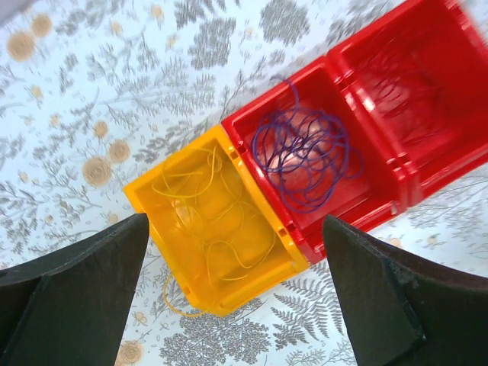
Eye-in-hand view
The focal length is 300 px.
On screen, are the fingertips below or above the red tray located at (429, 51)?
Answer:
below
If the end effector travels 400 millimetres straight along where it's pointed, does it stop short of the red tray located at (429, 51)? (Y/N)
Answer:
N
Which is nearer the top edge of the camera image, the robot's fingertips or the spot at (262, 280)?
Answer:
the robot's fingertips
